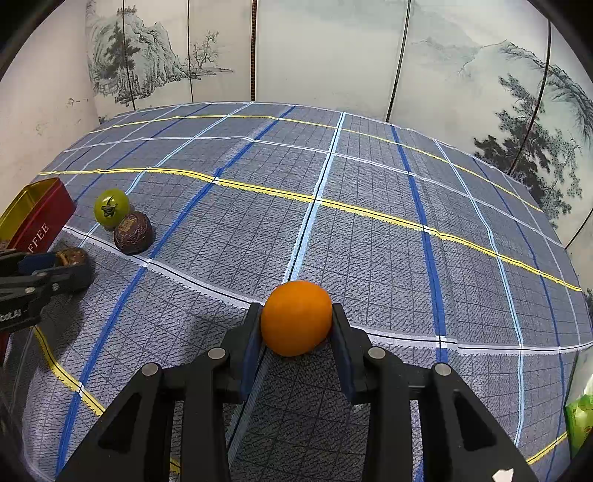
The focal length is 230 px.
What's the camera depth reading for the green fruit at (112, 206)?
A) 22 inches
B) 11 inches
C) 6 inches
C
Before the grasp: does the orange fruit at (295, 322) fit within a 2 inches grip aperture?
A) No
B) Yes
B
